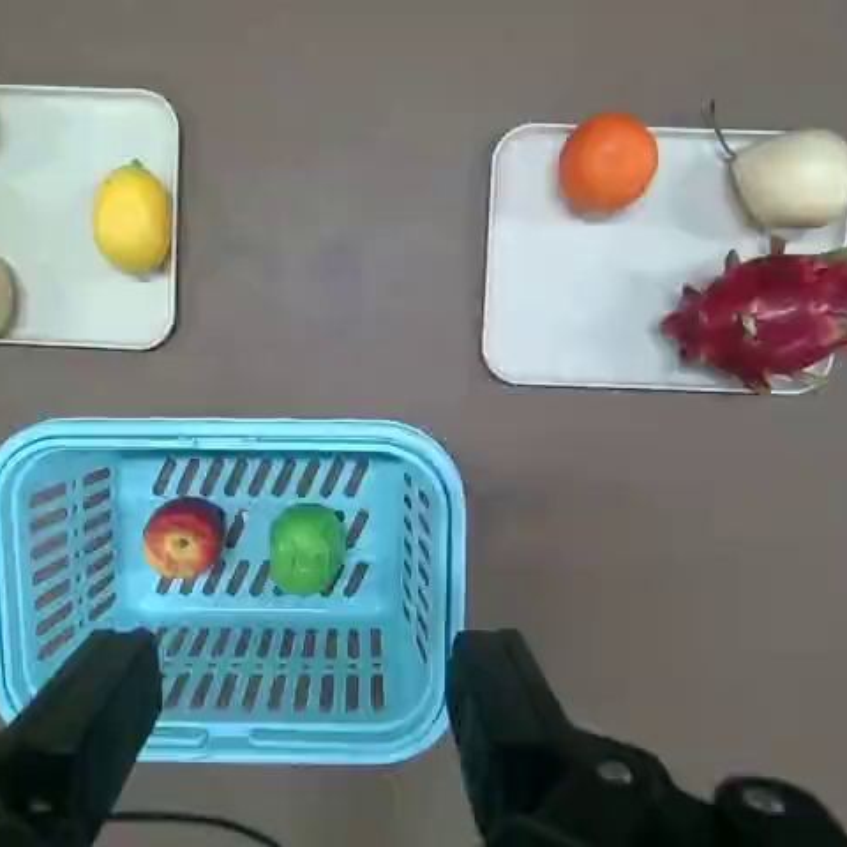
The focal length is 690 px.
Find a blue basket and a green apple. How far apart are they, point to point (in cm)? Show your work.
Blue basket: at (221, 734), depth ~ 47.3 cm
Green apple: at (306, 544), depth ~ 55.5 cm
Offset across the image ~ 13.1 cm
Depth offset = 55.5 - 47.3 = 8.2 cm
Distance = sqrt(offset across the image**2 + depth offset**2) = sqrt(13.1**2 + 8.2**2) = 15.5 cm
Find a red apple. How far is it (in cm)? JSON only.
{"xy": [184, 537], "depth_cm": 56.6}
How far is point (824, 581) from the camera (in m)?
0.618
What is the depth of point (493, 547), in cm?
62.2
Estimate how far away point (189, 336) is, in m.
0.606
